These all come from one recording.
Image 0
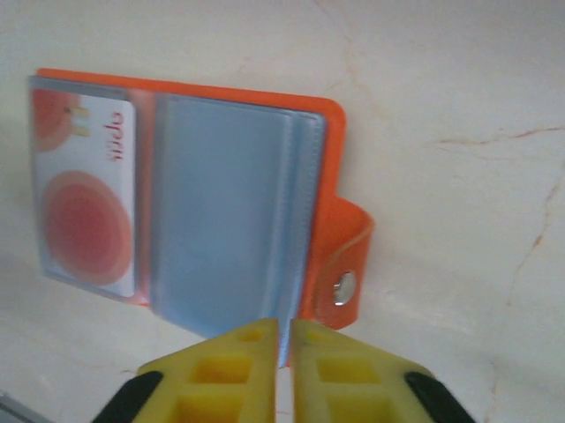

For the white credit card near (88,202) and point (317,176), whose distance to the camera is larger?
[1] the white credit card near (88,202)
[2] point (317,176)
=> 1
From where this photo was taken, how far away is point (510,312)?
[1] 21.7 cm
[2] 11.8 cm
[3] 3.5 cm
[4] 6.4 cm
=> 2
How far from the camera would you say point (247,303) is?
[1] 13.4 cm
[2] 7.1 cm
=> 1
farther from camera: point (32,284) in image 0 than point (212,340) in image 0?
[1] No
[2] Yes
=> 2
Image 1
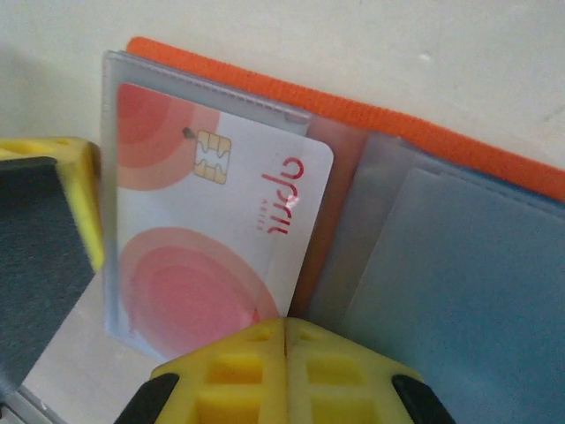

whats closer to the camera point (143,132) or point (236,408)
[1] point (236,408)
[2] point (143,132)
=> 1
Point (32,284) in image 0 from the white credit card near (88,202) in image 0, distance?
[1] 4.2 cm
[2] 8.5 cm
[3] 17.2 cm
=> 2
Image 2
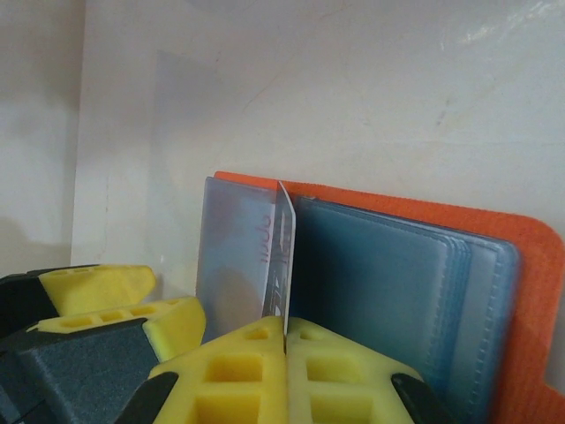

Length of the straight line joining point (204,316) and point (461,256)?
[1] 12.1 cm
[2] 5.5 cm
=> 1
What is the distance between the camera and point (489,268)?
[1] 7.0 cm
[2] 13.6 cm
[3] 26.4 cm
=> 1
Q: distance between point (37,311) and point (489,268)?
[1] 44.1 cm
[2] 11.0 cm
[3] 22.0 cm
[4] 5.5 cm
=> 3
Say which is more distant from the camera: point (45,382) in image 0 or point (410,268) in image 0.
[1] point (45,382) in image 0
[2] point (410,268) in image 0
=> 1
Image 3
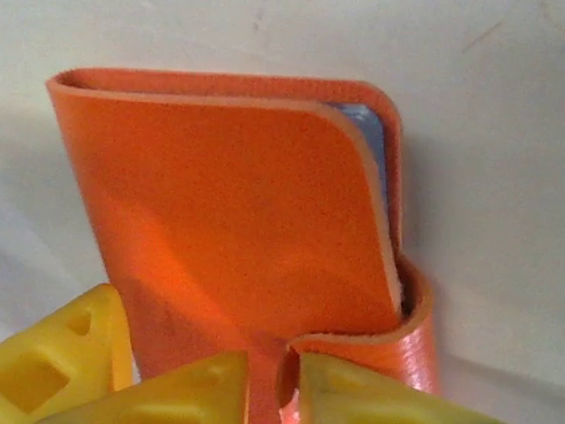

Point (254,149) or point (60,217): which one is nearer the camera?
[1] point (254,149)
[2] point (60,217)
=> 1
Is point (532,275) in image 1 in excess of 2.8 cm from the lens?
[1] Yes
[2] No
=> 1
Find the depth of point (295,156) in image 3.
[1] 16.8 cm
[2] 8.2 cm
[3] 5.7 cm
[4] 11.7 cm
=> 2
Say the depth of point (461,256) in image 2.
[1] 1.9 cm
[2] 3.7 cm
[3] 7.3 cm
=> 3
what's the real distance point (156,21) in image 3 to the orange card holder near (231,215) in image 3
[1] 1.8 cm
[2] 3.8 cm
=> 2
